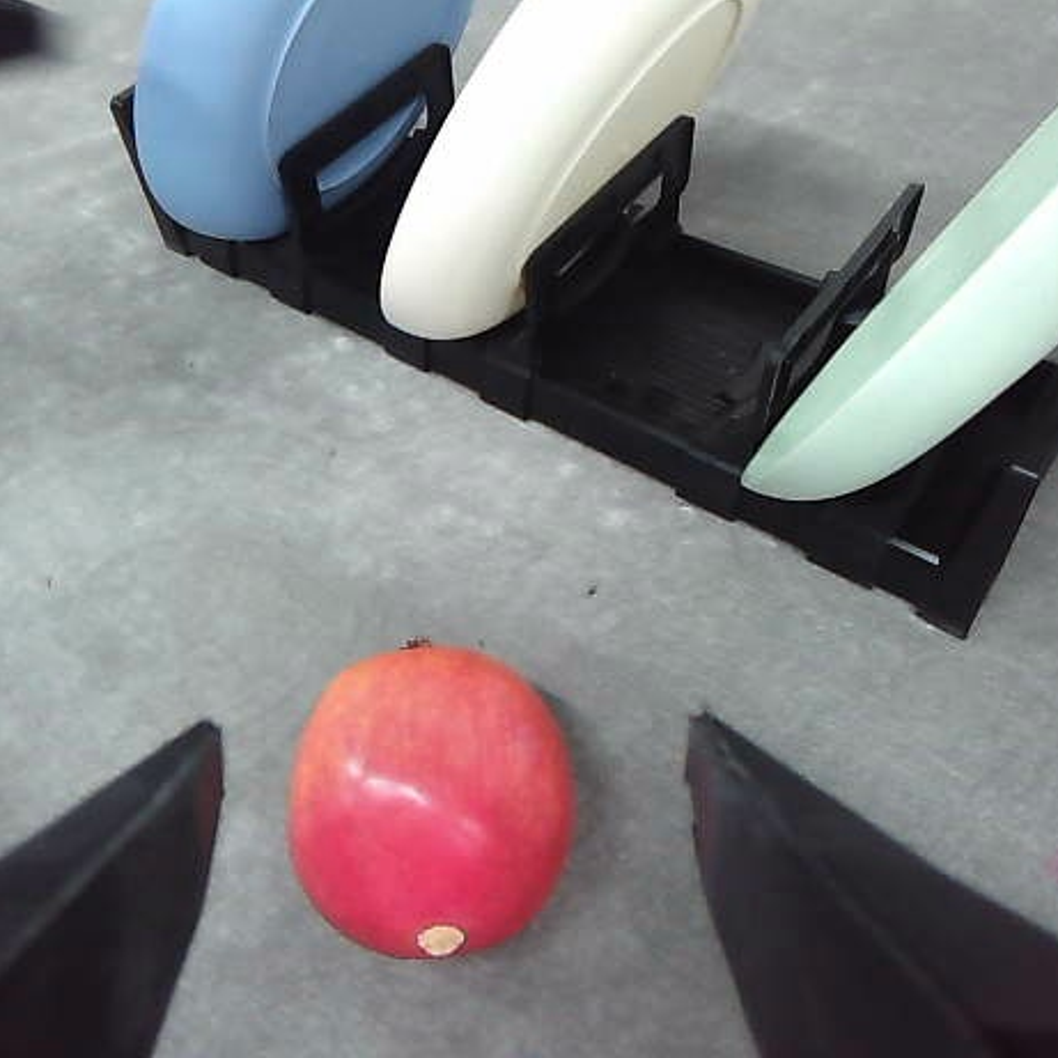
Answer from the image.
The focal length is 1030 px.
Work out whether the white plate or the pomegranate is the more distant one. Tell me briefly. The white plate sits farther back.
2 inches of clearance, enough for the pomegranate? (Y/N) N
